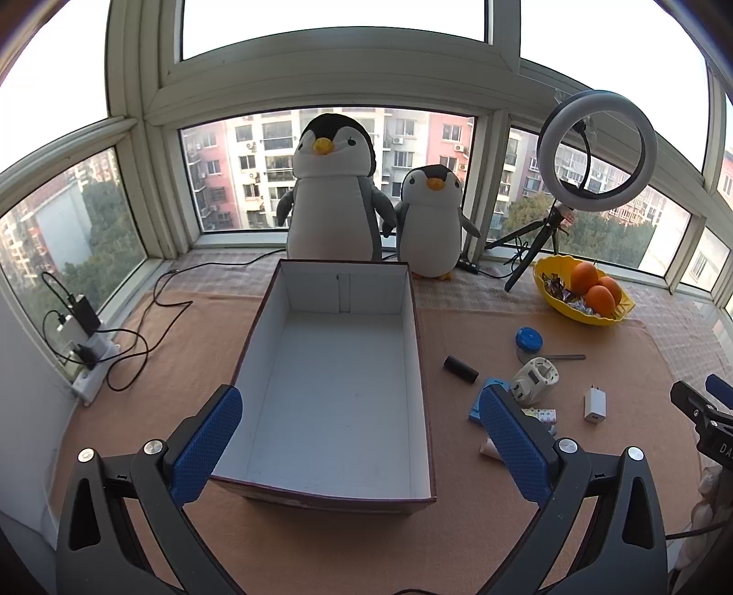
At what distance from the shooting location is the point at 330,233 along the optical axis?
18.47 inches

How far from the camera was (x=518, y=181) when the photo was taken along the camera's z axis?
1.655 feet

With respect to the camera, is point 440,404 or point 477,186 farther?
point 477,186

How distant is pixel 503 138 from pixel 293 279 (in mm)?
450

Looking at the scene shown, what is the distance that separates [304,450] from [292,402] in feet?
0.226

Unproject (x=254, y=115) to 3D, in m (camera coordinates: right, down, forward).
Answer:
(-0.220, -0.392, 0.456)

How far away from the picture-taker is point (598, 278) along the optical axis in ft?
1.553

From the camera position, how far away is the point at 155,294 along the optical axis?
49.1cm

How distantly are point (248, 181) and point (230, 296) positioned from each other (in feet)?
0.914

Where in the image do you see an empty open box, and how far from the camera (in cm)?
(339,389), 35.5 cm

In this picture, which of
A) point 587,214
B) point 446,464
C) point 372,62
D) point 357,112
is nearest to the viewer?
point 446,464

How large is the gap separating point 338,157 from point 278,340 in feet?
0.974

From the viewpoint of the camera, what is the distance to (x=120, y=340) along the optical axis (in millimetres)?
392

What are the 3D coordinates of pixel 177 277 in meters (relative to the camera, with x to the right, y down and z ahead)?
(-0.413, -0.062, 0.537)

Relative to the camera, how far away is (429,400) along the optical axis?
0.347m

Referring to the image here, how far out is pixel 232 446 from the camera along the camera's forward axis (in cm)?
23.5

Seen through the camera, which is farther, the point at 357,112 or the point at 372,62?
the point at 357,112

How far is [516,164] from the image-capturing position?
0.481 m
